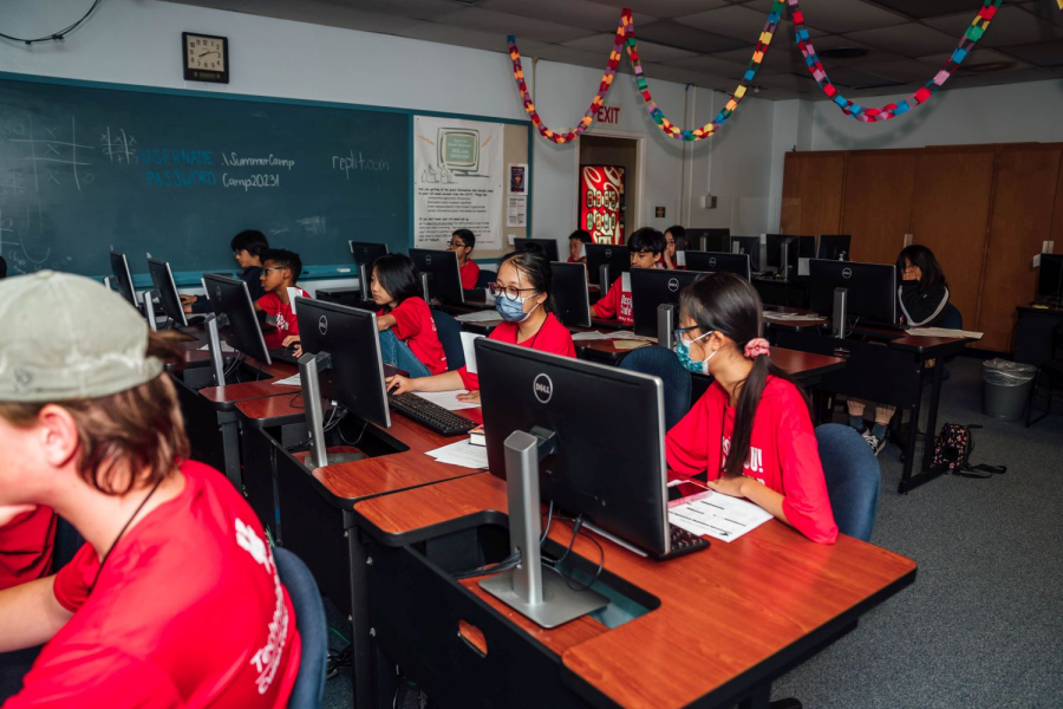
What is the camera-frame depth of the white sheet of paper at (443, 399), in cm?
248.4
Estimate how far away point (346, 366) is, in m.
1.98
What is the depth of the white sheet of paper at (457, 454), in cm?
192.9
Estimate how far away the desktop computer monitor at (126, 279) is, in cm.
423.4
